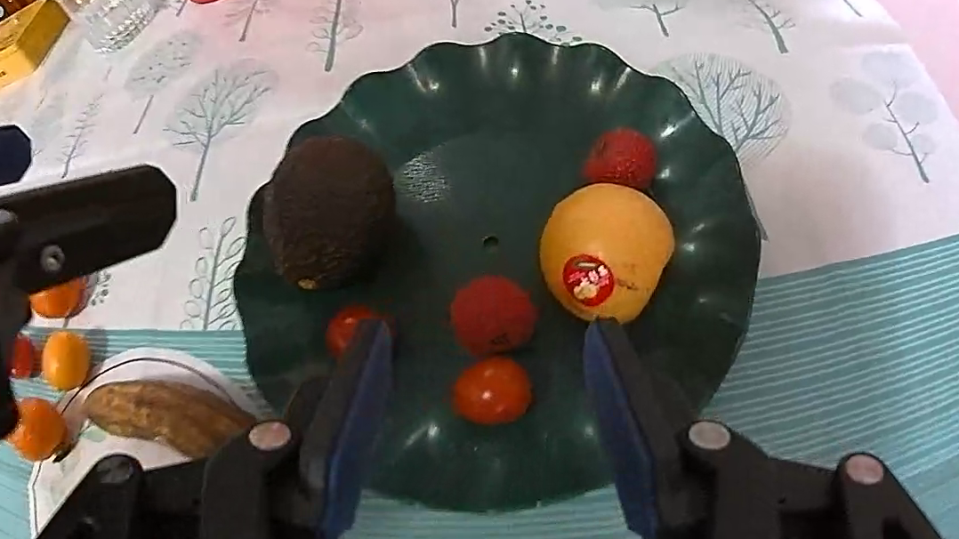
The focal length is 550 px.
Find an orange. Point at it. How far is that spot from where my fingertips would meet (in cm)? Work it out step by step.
Where the fingertips would meet: at (491, 339), depth ≈ 12.9 cm
Orange: at (606, 250), depth ≈ 19.3 cm
Forward = object depth - fingertip depth = 19.3 - 12.9 = 6.4 cm
Right of the fingertips ≈ 4.2 cm
Down from the fingertips ≈ -1.4 cm
Total distance = √(forward² + right² + down²) = √(6.4² + 4.2² + (-1.4)²) = 7.8 cm
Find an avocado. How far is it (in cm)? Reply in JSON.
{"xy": [330, 225], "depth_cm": 22.4}
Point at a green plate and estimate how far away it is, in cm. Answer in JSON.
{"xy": [717, 148], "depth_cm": 23.9}
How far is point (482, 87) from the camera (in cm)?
29.9
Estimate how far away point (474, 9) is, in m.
0.366
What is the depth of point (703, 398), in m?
0.180
